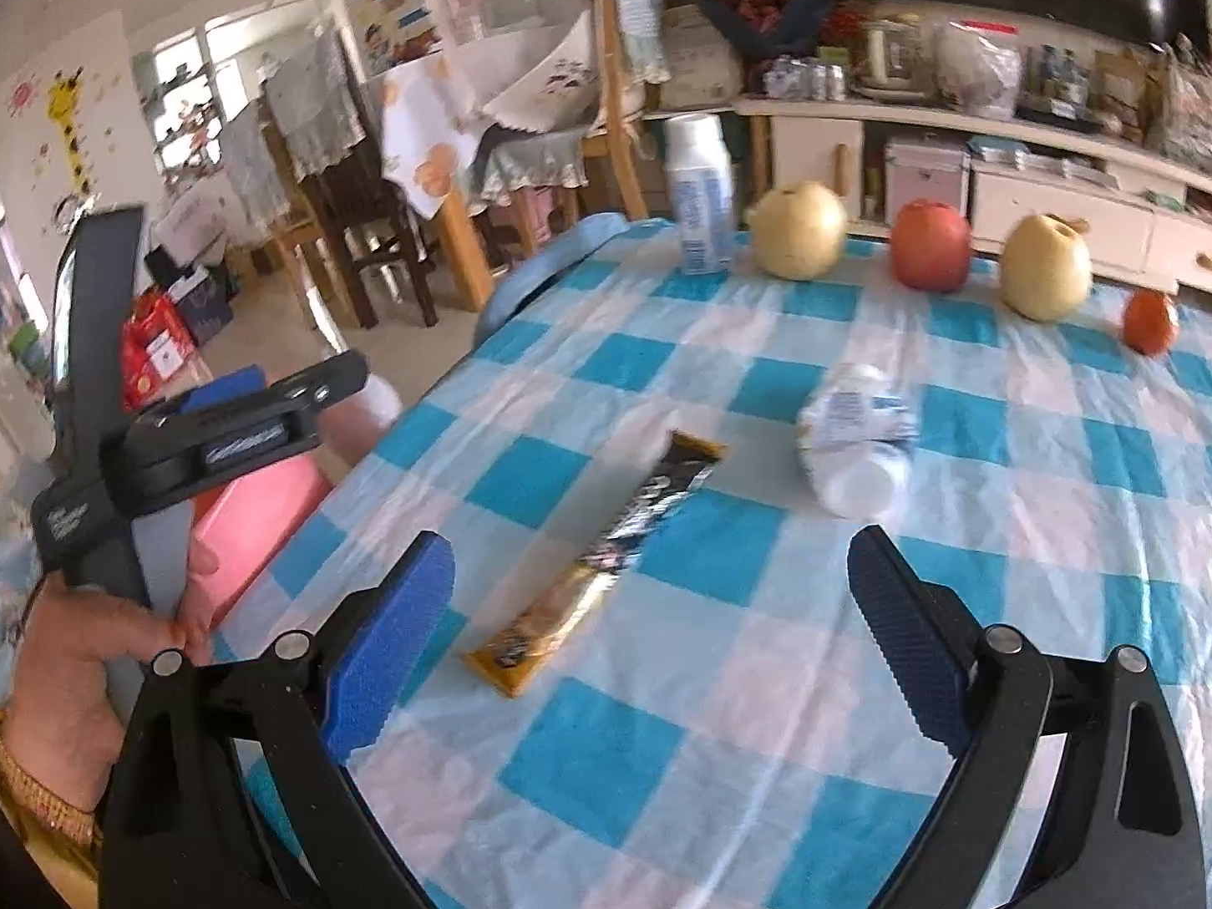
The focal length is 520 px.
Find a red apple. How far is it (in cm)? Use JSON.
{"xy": [930, 245], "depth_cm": 33.9}
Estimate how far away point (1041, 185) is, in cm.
95.8
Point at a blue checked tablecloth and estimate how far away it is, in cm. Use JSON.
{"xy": [819, 677], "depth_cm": 17.1}
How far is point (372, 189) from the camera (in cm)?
121.4
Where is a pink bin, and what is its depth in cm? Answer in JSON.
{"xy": [260, 519], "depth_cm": 25.7}
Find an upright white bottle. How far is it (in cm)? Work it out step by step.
Location: (700, 205)
Edge pixels: (670, 198), (734, 188)
Span in pixels = sqrt((734 - 670)^2 + (198 - 188)^2) = 65 px
Physical span ≈ 5.2 cm
Distance = focal length * physical span / span in pixels = 520 * 5.2 / 65 = 41.6 cm
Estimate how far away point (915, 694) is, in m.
0.072
